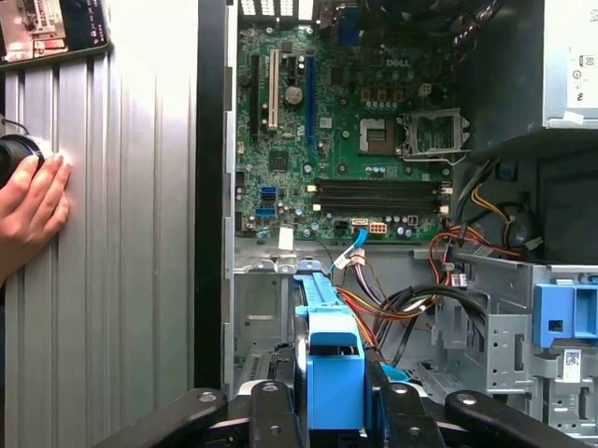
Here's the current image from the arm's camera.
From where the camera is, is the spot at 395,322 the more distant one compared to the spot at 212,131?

yes

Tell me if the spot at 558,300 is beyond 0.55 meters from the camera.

no

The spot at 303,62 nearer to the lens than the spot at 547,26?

no

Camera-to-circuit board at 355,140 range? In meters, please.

0.416

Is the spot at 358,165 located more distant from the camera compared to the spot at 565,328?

yes

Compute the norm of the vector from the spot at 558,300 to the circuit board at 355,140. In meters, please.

0.247

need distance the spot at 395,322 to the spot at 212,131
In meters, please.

0.303

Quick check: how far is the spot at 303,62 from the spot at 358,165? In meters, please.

0.131

